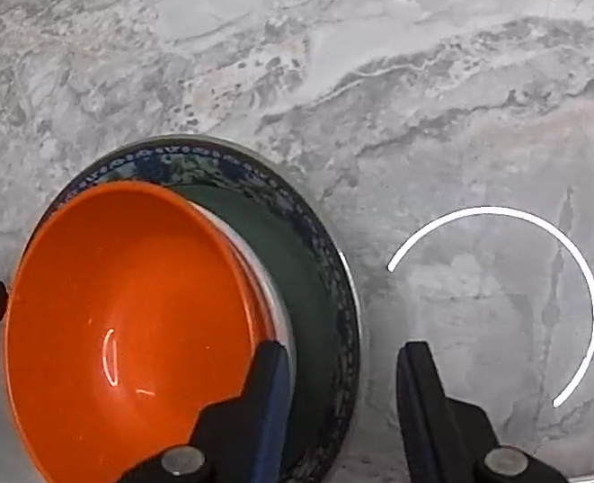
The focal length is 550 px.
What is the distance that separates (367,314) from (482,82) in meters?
0.107

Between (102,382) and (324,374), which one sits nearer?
(324,374)

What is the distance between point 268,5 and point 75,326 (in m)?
0.172

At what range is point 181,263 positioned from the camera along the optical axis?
19.9 centimetres

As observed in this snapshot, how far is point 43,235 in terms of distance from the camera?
0.593 feet

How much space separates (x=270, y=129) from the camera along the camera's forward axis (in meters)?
0.239

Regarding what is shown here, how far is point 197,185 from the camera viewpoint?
7.90 inches

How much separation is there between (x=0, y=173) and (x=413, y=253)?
0.243 meters

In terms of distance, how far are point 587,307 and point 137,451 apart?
0.585ft

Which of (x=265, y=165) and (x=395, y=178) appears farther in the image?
(x=395, y=178)

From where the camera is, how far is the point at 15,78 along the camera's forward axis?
30.3 centimetres

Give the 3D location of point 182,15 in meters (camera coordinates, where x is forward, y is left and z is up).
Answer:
(0.267, 0.062, 0.117)

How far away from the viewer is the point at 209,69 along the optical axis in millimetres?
255

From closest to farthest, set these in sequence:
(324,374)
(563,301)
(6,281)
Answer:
(324,374)
(563,301)
(6,281)

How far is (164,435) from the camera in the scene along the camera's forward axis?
0.194 meters

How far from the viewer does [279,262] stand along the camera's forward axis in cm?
18.0

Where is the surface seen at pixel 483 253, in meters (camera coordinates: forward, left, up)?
(0.203, -0.071, -0.005)

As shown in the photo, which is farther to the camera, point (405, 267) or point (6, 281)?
point (6, 281)

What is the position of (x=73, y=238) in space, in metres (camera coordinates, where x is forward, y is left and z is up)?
(0.187, 0.081, 0.000)

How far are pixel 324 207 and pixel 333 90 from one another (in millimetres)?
52

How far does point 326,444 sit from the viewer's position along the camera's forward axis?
165 mm

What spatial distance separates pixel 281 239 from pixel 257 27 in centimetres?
12.4

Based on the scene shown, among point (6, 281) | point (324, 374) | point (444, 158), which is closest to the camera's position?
point (324, 374)
